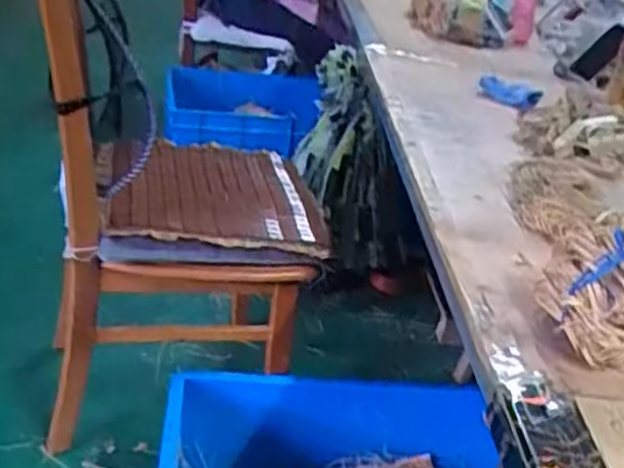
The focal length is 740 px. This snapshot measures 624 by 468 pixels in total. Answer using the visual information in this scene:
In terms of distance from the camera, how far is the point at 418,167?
1359 millimetres

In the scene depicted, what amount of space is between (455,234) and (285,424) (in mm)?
488

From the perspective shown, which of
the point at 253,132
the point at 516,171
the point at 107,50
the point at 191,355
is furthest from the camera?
the point at 253,132

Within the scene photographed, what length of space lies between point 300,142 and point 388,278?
629 millimetres

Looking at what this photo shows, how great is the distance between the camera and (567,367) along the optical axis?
0.736 m

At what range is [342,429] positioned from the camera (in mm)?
1301

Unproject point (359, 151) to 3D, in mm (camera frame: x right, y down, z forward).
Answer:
(150, -262, 2366)

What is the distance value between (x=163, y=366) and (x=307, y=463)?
52.1 centimetres

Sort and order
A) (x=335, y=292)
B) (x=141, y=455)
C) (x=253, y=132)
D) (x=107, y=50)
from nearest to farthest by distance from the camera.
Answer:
(x=107, y=50) < (x=141, y=455) < (x=335, y=292) < (x=253, y=132)

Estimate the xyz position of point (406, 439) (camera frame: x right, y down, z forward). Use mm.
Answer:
(169, 366, 1321)

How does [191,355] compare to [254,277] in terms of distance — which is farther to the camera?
[191,355]

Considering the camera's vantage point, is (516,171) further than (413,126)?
No

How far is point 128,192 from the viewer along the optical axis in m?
1.293

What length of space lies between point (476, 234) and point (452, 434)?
1.541 ft

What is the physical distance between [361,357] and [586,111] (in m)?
0.916

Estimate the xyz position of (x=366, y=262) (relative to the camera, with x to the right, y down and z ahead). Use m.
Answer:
(0.177, 0.093, 2.427)

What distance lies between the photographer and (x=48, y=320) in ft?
5.184

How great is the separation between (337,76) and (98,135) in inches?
40.58

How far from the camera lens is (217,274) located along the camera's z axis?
1299 mm

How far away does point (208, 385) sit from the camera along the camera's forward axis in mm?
1217

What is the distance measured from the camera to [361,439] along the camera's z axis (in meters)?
1.309

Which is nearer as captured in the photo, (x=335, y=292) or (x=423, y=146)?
(x=423, y=146)

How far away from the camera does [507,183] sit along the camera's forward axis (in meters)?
1.231
